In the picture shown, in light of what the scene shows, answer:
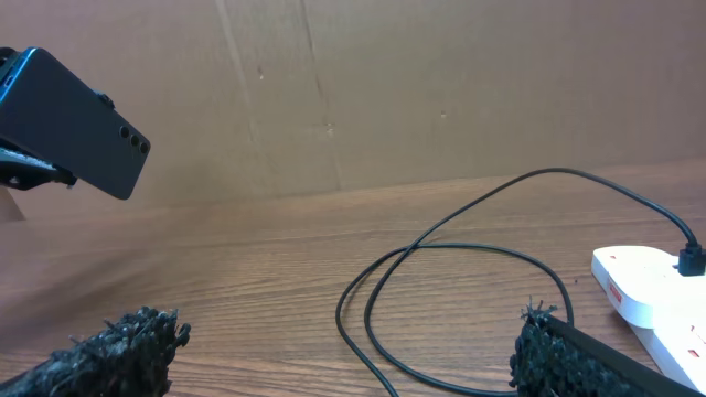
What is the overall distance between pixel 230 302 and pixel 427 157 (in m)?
0.38

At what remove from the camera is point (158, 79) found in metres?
0.65

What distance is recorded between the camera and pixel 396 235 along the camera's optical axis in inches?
19.44

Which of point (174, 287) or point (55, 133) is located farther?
point (174, 287)

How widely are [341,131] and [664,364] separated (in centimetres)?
49.7

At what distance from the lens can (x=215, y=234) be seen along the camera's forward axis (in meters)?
0.60

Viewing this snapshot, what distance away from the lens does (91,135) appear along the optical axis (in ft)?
1.10

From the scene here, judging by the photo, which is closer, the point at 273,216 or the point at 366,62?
the point at 366,62

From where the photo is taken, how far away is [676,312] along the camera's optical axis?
0.837 feet

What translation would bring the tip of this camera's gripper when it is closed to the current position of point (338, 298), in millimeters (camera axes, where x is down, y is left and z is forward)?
(78, 13, 304)

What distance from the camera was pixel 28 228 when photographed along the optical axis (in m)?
0.81

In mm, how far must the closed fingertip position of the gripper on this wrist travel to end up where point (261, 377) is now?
273

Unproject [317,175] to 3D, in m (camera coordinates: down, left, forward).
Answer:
(-0.039, 0.060, 0.666)

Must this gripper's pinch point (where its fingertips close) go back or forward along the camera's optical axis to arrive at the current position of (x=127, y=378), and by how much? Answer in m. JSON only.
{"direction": "back", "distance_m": 0.018}

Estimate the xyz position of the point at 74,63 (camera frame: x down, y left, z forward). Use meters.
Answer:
(-0.251, 0.517, 0.666)

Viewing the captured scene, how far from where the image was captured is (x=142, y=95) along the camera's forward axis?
666mm

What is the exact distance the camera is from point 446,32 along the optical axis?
0.53 metres

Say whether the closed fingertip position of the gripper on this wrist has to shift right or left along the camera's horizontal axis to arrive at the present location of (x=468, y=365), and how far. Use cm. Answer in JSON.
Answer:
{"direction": "right", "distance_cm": 9.8}

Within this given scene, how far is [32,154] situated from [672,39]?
0.73 m

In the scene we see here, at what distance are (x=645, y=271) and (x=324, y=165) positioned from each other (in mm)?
482

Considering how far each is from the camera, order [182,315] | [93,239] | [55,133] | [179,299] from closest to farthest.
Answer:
[55,133]
[182,315]
[179,299]
[93,239]

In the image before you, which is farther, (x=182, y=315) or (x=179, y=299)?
(x=179, y=299)

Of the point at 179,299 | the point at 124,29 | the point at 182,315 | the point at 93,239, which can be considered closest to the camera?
the point at 182,315

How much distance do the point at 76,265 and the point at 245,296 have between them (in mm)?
377

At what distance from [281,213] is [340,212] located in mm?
111

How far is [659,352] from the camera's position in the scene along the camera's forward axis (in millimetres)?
257

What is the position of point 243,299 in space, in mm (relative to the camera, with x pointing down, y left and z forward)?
(123, 128, 429)
